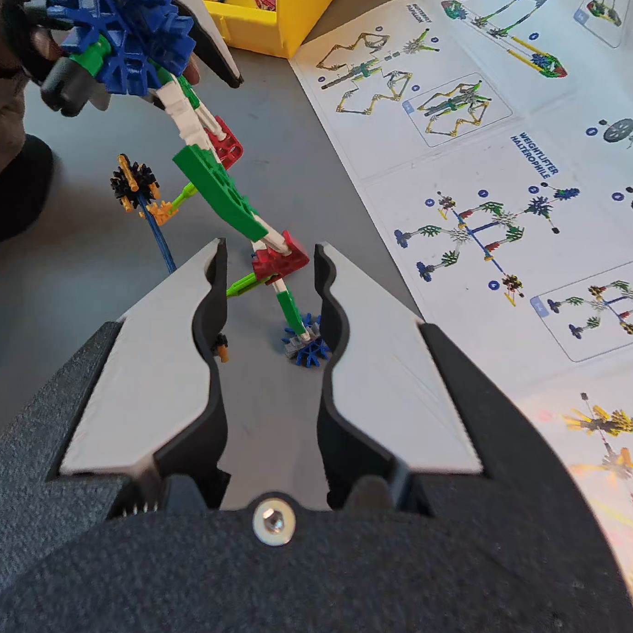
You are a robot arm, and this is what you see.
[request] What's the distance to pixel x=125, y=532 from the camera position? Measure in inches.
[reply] 2.0 inches
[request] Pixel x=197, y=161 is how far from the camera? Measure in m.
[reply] 0.099 metres
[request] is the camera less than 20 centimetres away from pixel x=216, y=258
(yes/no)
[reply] yes
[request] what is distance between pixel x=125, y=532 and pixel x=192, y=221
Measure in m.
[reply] 0.296 metres
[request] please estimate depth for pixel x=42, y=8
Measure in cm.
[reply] 10.1 centimetres
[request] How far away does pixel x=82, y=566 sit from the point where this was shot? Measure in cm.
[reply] 4.7 centimetres
